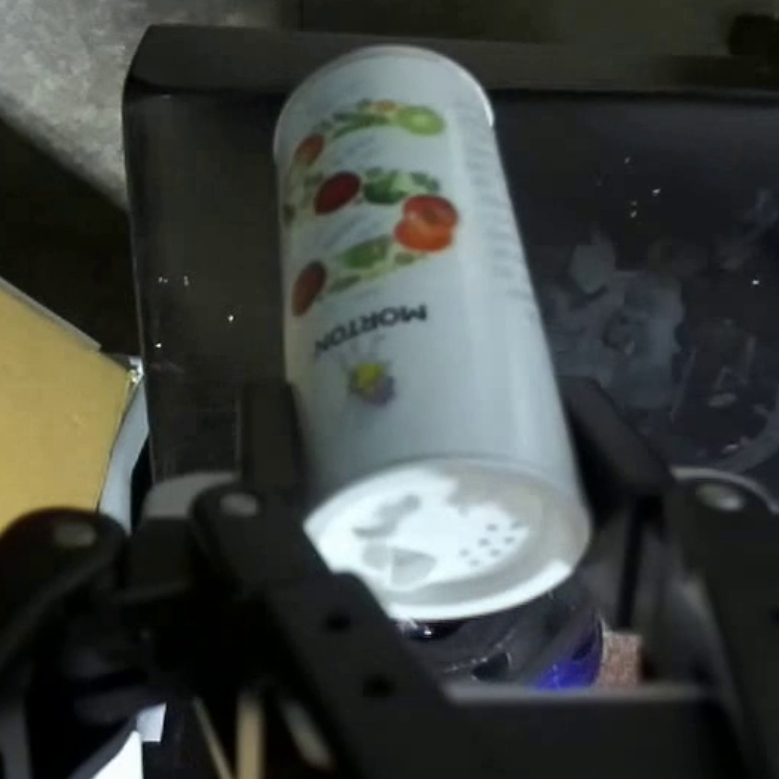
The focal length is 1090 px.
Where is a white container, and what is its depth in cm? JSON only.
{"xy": [448, 515], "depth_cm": 14.1}
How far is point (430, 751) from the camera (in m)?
0.078
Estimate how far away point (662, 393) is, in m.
0.453
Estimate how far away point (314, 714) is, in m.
0.086
